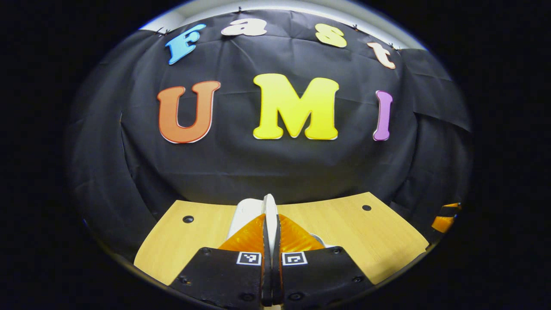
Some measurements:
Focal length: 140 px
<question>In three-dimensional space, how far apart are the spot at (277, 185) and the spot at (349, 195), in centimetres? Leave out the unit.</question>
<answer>41.6</answer>
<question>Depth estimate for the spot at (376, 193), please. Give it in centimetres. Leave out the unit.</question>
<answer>65.9</answer>
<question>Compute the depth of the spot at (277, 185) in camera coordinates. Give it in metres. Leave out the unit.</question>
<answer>0.570</answer>
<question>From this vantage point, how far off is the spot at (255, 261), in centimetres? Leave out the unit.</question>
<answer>5.4</answer>
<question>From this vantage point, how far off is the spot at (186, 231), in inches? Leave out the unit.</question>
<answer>14.9</answer>
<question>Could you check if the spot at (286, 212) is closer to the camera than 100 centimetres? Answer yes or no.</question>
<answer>yes</answer>
